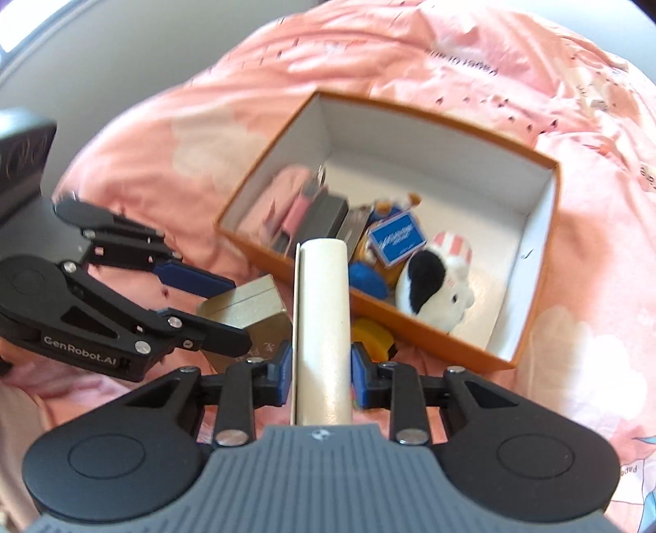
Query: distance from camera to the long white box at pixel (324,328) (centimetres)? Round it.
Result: 14 centimeters
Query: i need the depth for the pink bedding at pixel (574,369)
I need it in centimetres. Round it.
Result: 19 centimeters
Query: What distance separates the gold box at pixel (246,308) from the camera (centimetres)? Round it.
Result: 17 centimeters
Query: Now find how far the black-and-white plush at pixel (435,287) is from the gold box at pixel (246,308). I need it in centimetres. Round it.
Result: 15 centimeters
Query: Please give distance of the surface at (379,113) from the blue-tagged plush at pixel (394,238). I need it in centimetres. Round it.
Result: 16 centimeters
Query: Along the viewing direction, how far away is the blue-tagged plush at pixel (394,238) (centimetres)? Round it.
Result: 28 centimeters
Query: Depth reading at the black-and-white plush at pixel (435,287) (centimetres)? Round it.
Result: 24 centimeters
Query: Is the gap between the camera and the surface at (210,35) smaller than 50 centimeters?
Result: no
